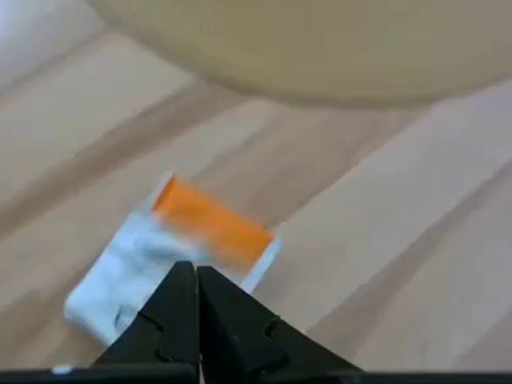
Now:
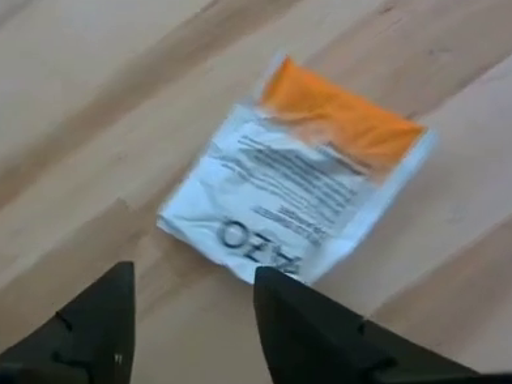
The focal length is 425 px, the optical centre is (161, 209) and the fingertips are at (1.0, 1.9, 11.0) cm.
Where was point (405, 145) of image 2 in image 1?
[260, 249]
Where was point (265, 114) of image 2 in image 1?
[155, 220]
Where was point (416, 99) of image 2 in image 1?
[267, 214]
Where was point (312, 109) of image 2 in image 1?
[192, 217]
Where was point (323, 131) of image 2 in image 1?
[199, 235]
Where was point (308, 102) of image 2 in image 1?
[189, 212]
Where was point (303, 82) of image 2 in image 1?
[185, 196]
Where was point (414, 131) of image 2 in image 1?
[266, 238]
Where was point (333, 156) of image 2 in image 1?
[207, 255]
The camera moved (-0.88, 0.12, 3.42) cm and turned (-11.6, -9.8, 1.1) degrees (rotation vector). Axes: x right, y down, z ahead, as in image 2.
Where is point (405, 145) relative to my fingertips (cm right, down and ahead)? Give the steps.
Match in image 1: (260, 249)
Lens distortion: small
Corrected for the turn = (260, 249) rotated by (11.6, 9.8, -1.1) degrees = (341, 159)
Disparity in x = 341 - 405 = -64 px
Pixels from centre = 341 - 161 = 180 px
Depth = (focal length × move right - pixels from centre × move ahead) / disparity = (425 × (-0.88) - 180 × 3.42) / (-64) = (-374 - 615.6) / (-64) = -989.6 / (-64) = 15.5 cm
Right of the camera = (x - centre x) × depth / focal length = (405 - 161) × 15.5 / 425 = 8.9 cm
Down from the camera = (y - centre y) × depth / focal length = (145 - 209) × 15.5 / 425 = -2.3 cm
Offset = (right, down, depth) - fingertips = (8.9, -2.3, 15.5) - (1.0, 1.9, 11.0) = (7.9, -4.2, 4.5) cm
Between the fingers? no
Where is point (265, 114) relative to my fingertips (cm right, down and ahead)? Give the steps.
Match in image 1: (155, 220)
Lens distortion: small
Corrected for the turn = (155, 220) rotated by (11.6, 9.8, -1.1) degrees = (228, 132)
Disparity in x = 228 - 265 = -37 px
Pixels from centre = 228 - 161 = 67 px
Depth = (focal length × move right - pixels from centre × move ahead) / disparity = (425 × (-0.88) - 67 × 3.42) / (-37) = (-374 - 229.14) / (-37) = -603.14 / (-37) = 16.3 cm
Right of the camera = (x - centre x) × depth / focal length = (265 - 161) × 16.3 / 425 = 4.0 cm
Down from the camera = (y - centre y) × depth / focal length = (114 - 209) × 16.3 / 425 = -3.6 cm
Offset = (right, down, depth) - fingertips = (4.0, -3.6, 16.3) - (1.0, 1.9, 11.0) = (3.0, -5.5, 5.3) cm
Between the fingers? no
